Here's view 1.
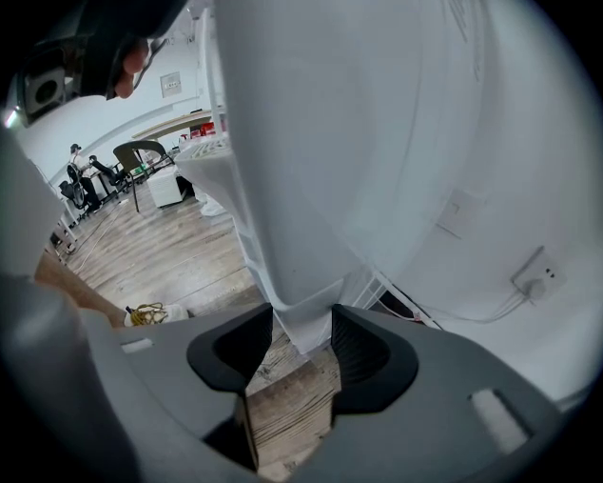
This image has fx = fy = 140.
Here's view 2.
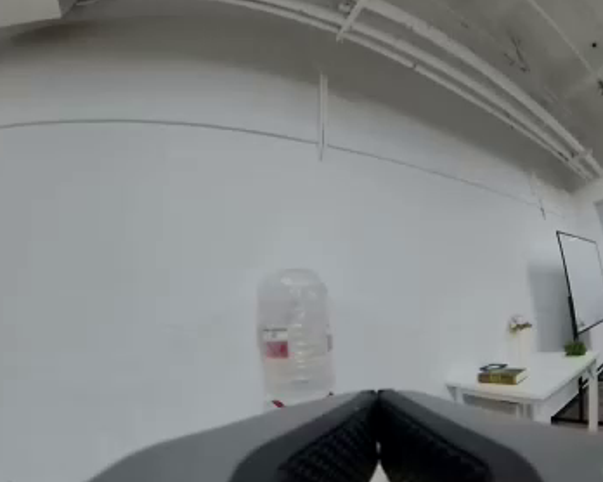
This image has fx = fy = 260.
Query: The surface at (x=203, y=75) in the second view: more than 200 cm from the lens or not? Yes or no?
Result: no
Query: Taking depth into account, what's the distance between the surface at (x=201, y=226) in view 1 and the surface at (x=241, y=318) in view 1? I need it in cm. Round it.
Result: It comes to 91 cm.
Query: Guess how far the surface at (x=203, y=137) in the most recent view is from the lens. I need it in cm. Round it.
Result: About 127 cm.
